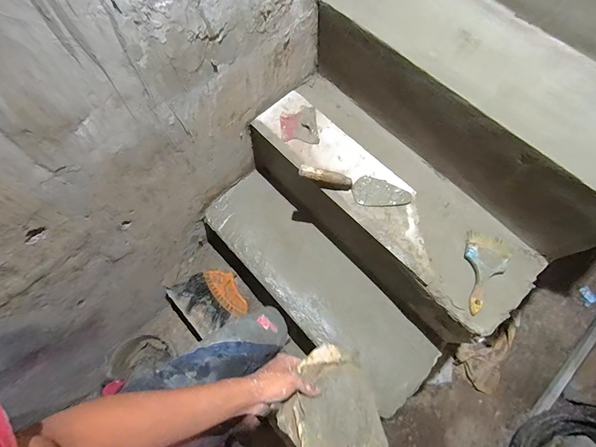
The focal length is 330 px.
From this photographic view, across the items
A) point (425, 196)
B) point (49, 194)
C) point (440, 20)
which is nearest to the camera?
point (49, 194)

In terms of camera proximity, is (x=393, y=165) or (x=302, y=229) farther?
(x=302, y=229)

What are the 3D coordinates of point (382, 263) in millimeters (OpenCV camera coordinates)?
(257, 121, 992)

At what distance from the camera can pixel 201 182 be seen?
102.8 centimetres

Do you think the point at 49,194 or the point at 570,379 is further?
the point at 570,379

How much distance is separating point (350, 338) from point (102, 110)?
2.841 feet

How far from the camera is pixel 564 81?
729mm

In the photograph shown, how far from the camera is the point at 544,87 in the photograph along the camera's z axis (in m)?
0.73

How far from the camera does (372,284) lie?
1022 millimetres

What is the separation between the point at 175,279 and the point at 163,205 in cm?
45.0

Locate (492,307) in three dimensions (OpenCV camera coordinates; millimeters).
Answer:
(462, 198, 775)

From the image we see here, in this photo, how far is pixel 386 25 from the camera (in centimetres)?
78.5

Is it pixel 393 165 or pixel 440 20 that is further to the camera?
pixel 393 165

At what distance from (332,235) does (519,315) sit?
143.7 centimetres

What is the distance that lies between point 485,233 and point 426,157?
26.5cm

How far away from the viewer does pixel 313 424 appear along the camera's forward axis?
545 millimetres

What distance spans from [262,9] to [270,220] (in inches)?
24.83

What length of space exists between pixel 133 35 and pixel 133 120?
0.569 feet

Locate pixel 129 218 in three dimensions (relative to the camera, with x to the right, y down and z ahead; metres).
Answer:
(-0.466, -0.015, 0.902)

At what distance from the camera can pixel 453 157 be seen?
867 mm

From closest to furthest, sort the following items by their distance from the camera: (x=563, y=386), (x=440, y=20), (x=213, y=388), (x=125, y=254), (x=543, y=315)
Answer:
(x=213, y=388)
(x=440, y=20)
(x=125, y=254)
(x=563, y=386)
(x=543, y=315)

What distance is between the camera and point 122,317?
1.28m

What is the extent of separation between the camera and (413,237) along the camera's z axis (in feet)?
2.78
